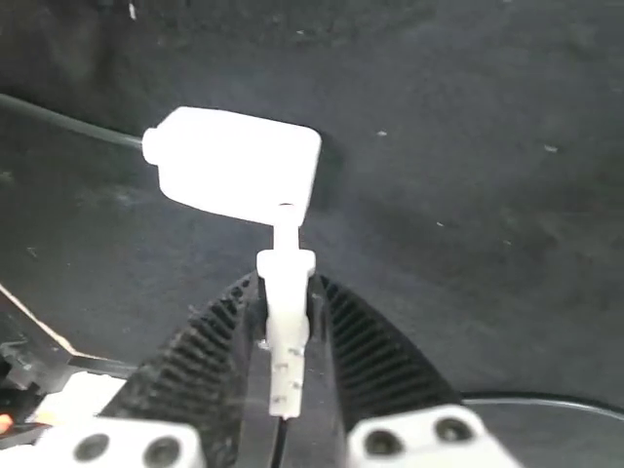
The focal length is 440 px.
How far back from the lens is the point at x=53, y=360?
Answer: 24.8 centimetres
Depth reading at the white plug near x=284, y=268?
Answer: 12.4 centimetres
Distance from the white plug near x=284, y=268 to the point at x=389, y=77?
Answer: 6.4 centimetres
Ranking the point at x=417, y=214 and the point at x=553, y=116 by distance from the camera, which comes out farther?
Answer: the point at x=417, y=214
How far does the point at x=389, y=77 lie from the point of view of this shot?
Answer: 13.1 centimetres
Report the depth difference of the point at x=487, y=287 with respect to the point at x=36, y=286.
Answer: -3.9 centimetres
